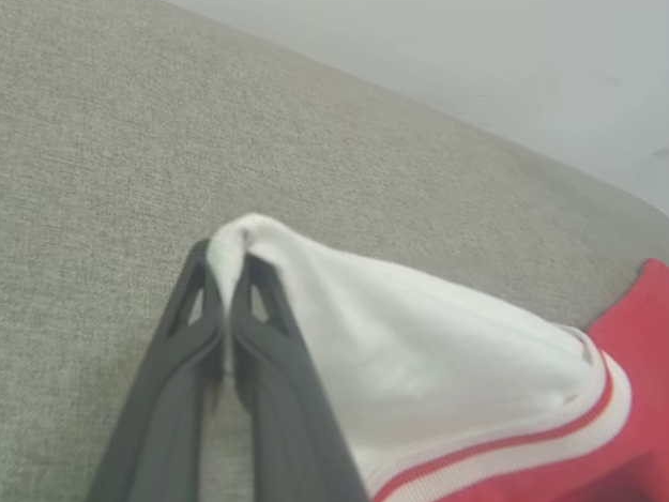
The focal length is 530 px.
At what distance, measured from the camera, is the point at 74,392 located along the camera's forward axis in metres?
0.130

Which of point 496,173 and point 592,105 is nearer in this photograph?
point 496,173

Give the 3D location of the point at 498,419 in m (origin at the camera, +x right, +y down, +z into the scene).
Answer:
(0.041, 0.042, 0.143)

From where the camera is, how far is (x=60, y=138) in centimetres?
18.1

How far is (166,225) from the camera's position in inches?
7.20

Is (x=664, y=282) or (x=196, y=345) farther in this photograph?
(x=664, y=282)

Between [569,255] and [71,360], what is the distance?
312 mm

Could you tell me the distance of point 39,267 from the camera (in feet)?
0.474

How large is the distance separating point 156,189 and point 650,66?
760mm

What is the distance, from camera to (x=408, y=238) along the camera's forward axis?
0.869ft

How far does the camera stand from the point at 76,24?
0.241 metres

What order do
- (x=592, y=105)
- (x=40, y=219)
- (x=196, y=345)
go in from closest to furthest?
(x=196, y=345)
(x=40, y=219)
(x=592, y=105)

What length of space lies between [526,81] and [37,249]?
0.673 m

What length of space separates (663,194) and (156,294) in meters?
1.017

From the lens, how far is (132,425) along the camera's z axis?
0.063 meters

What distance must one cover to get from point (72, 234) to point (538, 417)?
0.143 metres

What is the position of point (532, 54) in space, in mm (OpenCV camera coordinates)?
(238, -241, 665)

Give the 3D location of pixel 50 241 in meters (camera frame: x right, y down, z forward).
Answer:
(-0.088, -0.003, 0.152)

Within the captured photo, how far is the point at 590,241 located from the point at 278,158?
255 mm

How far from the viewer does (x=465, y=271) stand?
0.890ft

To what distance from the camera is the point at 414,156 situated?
34.2 cm

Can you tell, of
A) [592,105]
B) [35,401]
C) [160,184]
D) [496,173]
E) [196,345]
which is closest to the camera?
[196,345]

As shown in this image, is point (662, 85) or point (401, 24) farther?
point (662, 85)
